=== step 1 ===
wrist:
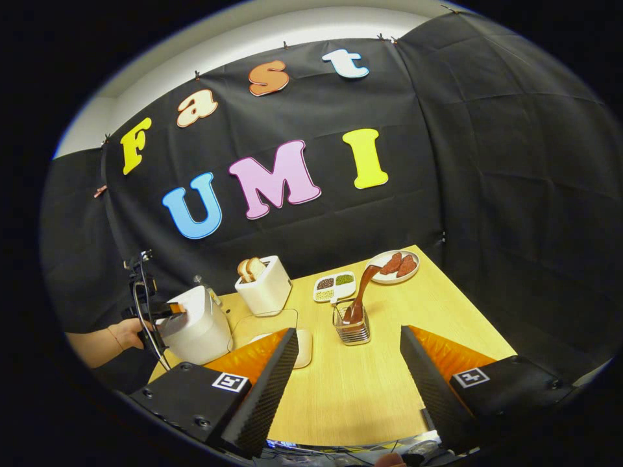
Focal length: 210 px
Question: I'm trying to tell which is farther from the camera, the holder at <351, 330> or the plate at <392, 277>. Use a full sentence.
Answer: Of the holder at <351, 330> and the plate at <392, 277>, the one with the larger depth is the plate.

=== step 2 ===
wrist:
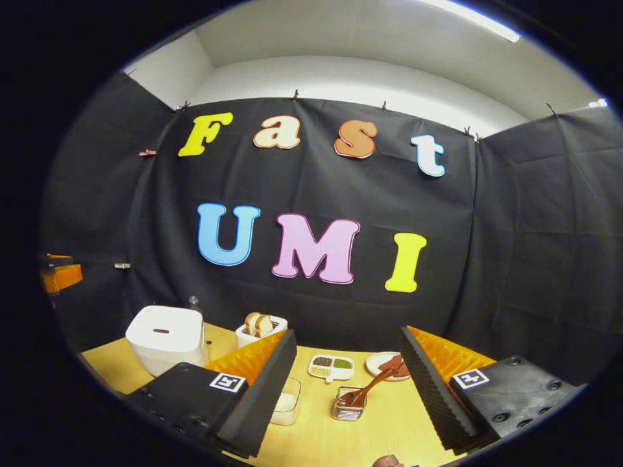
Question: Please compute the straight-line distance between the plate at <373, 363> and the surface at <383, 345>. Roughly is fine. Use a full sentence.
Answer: The direct distance between the plate at <373, 363> and the surface at <383, 345> works out to 273 millimetres.

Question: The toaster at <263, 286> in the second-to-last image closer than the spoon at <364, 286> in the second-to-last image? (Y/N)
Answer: N.

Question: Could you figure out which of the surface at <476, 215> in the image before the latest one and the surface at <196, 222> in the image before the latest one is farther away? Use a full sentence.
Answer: From the camera's viewpoint, the farther of the surface at <476, 215> in the image before the latest one and the surface at <196, 222> in the image before the latest one is the surface at <196, 222> in the image before the latest one.

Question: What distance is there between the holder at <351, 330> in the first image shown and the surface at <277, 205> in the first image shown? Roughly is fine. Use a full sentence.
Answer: Taking depth into account, the holder at <351, 330> in the first image shown and the surface at <277, 205> in the first image shown are 663 millimetres apart.

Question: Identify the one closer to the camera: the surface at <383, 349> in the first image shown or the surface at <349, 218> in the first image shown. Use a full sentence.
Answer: Of the surface at <349, 218> in the first image shown and the surface at <383, 349> in the first image shown, the one nearer the lens is the surface at <383, 349> in the first image shown.

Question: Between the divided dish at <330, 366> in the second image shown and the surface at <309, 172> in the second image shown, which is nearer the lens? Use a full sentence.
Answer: Of the surface at <309, 172> in the second image shown and the divided dish at <330, 366> in the second image shown, the camera is closer to the divided dish at <330, 366> in the second image shown.

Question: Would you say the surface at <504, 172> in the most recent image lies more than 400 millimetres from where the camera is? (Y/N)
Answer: Y.

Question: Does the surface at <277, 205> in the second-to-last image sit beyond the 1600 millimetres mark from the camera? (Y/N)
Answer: N.

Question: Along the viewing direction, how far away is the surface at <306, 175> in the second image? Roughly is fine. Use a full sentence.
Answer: The distance between the camera and the surface at <306, 175> in the second image comes out to 914 millimetres.

